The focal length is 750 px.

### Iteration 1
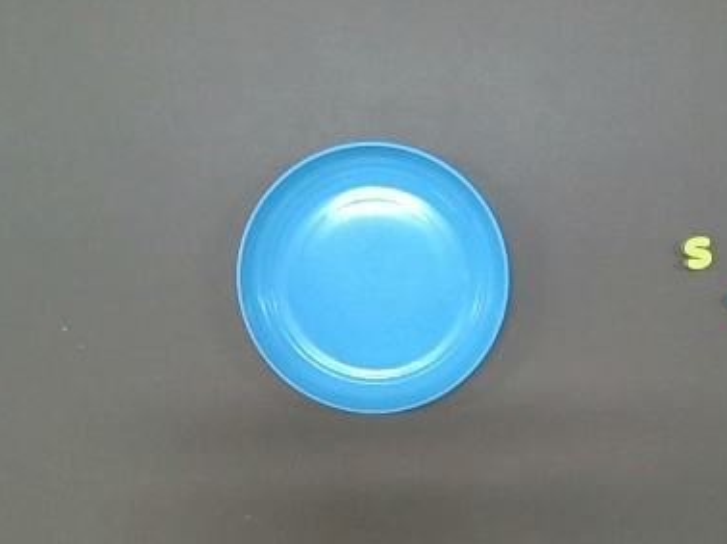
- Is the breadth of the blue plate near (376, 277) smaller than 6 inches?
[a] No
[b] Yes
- a

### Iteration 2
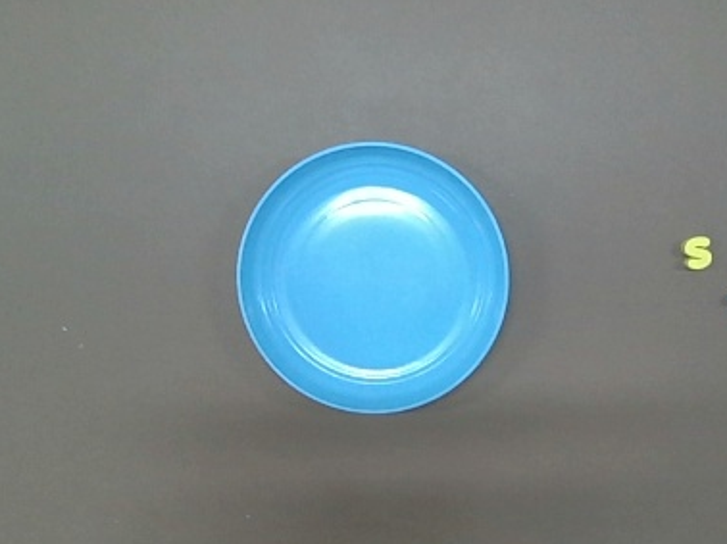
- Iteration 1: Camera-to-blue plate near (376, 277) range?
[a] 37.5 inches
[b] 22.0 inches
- b
